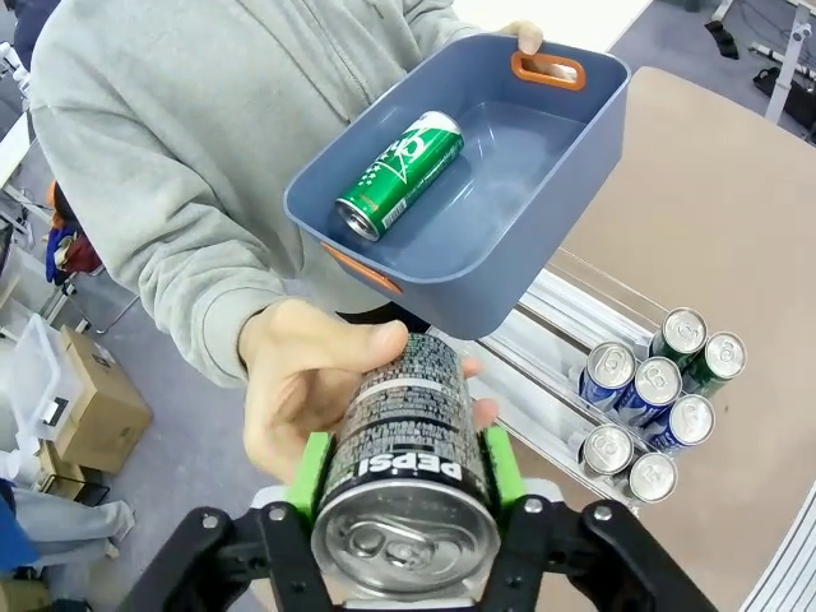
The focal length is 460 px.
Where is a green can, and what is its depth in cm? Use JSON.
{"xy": [398, 177], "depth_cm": 38.9}
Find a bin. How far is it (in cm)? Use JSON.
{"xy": [517, 185], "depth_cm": 41.6}
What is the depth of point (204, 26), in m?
0.347
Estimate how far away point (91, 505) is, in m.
1.640
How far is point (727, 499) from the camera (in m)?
0.450
